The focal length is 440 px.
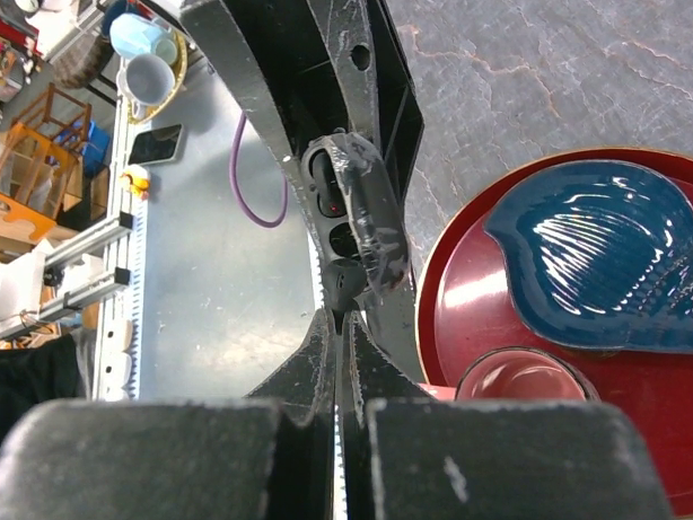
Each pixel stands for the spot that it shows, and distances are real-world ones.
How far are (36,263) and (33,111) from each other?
2.351 metres

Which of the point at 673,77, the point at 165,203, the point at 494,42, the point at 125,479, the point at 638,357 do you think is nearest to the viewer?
the point at 125,479

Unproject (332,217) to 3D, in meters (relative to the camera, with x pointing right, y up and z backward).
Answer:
(-0.006, 0.018, -0.183)

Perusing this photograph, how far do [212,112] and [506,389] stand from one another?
2.171ft

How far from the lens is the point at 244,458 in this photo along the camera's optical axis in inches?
1.23

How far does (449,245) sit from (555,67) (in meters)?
0.218

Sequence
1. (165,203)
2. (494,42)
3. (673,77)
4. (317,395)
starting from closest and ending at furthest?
(317,395)
(673,77)
(494,42)
(165,203)

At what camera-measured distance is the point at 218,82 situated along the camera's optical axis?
76.9 centimetres

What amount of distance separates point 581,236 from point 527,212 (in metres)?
0.049

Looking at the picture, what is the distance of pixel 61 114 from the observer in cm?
285.1

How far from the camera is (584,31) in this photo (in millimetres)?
450

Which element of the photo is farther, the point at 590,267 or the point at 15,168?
the point at 15,168

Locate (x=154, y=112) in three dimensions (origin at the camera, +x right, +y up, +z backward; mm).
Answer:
(-349, 268, -796)

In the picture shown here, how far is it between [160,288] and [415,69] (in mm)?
504

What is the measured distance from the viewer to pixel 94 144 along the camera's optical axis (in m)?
2.614

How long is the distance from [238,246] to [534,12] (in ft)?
1.538

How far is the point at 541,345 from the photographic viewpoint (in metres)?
0.390

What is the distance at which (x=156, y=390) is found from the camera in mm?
651

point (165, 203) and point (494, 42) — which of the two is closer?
point (494, 42)

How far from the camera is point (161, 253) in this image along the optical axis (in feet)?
2.392

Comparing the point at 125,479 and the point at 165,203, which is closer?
the point at 125,479

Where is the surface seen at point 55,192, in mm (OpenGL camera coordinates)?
(-1609, 375, -2421)

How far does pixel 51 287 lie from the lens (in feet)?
2.988
